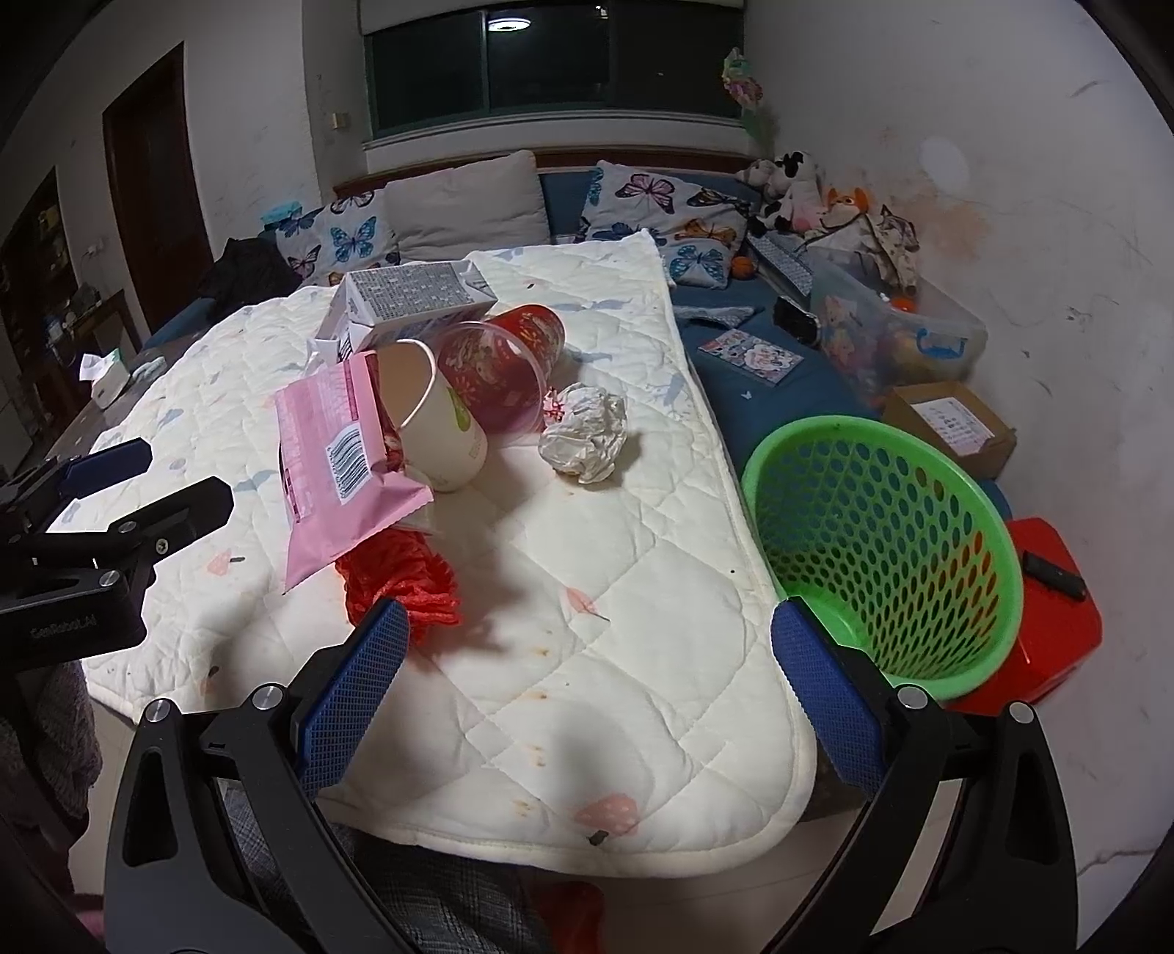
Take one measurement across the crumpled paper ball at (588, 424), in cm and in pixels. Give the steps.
Actual span ≈ 5.7 cm
Edge pixels: (569, 475), (602, 388)
Span in pixels = √((602 - 569)² + (475 - 388)²) = 93 px
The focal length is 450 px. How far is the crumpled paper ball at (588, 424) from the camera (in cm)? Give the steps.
Distance from the camera = focal length × actual span / span in pixels = 450 × 5.7 / 93 = 27.6 cm
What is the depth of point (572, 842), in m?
0.14
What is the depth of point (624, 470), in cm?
28.8
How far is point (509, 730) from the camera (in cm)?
17.2
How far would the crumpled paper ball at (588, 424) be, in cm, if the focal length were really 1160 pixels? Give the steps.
Distance from the camera = focal length × actual span / span in pixels = 1160 × 5.7 / 93 = 71.1 cm
